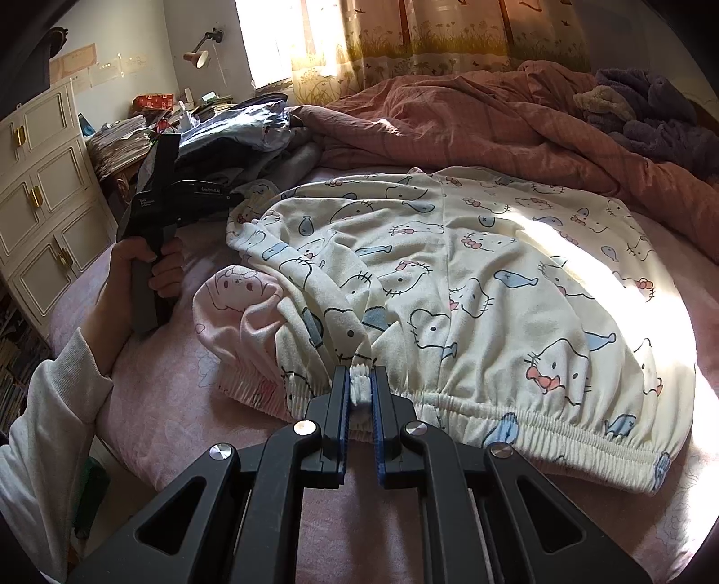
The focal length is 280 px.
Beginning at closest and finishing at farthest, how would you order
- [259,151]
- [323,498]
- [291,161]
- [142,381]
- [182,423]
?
1. [323,498]
2. [182,423]
3. [142,381]
4. [259,151]
5. [291,161]

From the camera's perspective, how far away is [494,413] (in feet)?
0.357

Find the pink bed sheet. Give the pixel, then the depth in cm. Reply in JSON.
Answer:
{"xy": [148, 382], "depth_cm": 17.2}

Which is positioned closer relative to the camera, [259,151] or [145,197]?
[145,197]

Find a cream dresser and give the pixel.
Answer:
(41, 189)

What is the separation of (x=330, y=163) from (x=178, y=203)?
38.4 cm

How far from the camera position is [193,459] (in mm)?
124

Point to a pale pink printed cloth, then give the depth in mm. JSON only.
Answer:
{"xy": [238, 292], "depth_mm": 161}

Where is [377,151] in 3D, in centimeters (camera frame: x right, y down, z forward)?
(3.3, -27.7, 44.8)

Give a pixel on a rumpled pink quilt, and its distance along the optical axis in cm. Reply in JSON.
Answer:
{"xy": [494, 103], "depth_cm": 36.5}

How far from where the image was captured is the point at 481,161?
35.9cm

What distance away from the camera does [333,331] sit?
0.142 metres

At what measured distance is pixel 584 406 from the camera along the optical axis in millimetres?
96

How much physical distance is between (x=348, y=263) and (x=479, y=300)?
0.102 m

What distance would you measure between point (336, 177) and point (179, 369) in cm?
42.3

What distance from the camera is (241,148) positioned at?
34.6cm

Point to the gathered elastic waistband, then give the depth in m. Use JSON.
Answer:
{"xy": [517, 413], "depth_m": 0.105}

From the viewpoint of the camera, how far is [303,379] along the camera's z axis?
0.421 feet

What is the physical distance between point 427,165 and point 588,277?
335mm

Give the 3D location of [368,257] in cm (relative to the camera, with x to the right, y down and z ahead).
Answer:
(0.8, -3.7, 22.4)

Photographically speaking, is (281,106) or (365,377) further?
(281,106)

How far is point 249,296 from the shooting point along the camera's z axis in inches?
6.31
